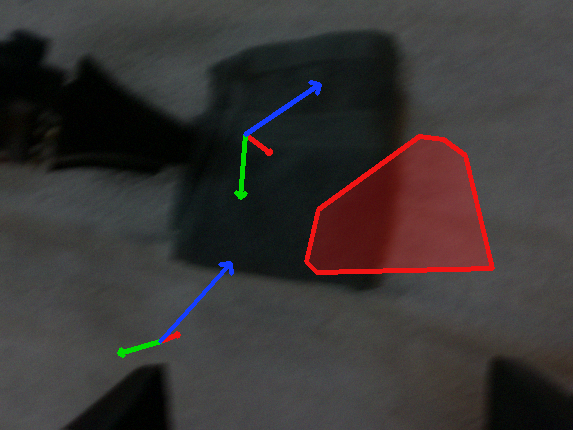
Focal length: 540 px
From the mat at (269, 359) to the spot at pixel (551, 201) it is 204 mm.
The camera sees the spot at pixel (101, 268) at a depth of 396 mm.
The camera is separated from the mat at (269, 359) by 349 mm.
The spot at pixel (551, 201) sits 346 mm from the camera.
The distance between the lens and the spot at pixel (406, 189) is 372 mm.
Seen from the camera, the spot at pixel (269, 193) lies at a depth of 365 mm.
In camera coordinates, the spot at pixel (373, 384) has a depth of 334 mm.
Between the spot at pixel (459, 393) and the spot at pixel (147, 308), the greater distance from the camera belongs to the spot at pixel (147, 308).
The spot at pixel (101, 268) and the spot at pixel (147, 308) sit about 49 mm from each other.
